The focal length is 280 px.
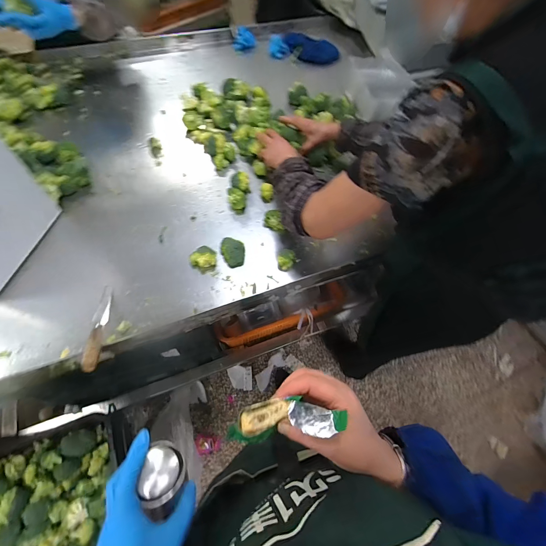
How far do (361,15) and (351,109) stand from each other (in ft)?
1.69

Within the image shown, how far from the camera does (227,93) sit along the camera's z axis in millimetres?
962

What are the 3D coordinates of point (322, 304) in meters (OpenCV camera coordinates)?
(0.228, 0.147, 1.298)

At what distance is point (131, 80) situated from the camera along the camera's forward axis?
103.0 centimetres

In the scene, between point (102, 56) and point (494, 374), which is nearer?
point (102, 56)

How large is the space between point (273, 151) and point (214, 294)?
0.41 meters

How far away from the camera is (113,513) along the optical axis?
0.957 ft

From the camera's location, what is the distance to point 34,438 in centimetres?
103.7

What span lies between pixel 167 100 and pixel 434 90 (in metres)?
0.93

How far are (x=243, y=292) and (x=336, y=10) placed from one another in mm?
1319

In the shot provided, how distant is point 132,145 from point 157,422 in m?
1.05

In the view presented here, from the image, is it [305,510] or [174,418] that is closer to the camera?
[305,510]

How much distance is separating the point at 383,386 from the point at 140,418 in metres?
1.16

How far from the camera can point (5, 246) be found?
1.930 ft

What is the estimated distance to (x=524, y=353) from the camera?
140.9 cm

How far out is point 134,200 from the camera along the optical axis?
0.76m

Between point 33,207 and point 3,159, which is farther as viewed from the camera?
point 33,207

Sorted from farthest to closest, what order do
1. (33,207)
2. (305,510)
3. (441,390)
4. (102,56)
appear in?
1. (441,390)
2. (102,56)
3. (33,207)
4. (305,510)

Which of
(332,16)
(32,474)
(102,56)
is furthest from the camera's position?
(332,16)

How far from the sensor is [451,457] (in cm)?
29.8

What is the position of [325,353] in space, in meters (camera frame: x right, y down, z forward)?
(0.272, 0.412, 1.445)

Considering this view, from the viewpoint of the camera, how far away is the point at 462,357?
1.47 metres

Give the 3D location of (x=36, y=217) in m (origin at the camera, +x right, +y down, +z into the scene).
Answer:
(-0.530, -0.125, 0.629)
